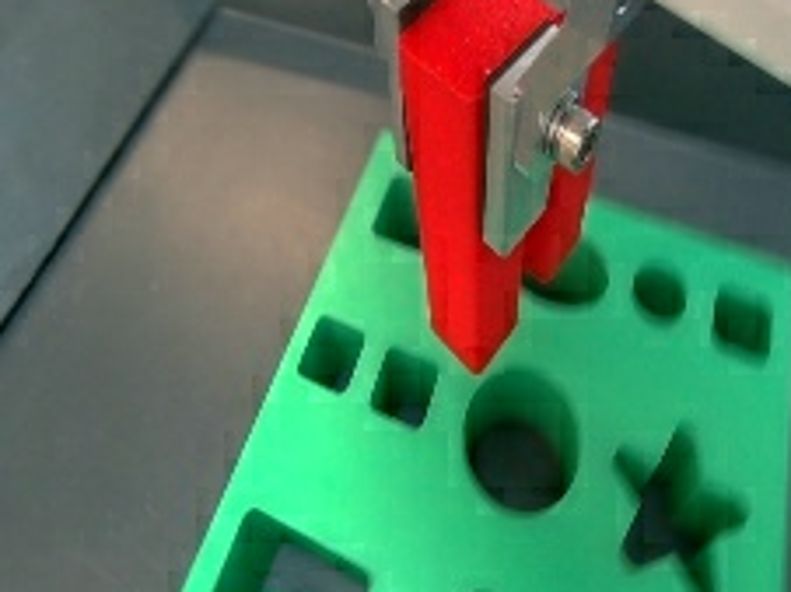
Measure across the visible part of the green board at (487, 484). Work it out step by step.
Physical size ≈ 22.9 cm
Edges: (259, 420), (785, 568)
Apparent size = sqrt((785 - 259)^2 + (568 - 420)^2) = 546 px
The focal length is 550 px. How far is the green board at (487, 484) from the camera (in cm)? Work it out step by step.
Depth = focal length * physical size / apparent size = 550 * 22.9 / 546 = 23.1 cm
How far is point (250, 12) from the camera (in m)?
0.446
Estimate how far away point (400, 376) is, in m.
0.282
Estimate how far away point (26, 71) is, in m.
0.359
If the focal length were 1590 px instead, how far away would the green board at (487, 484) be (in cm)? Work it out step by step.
Depth = focal length * physical size / apparent size = 1590 * 22.9 / 546 = 66.7 cm
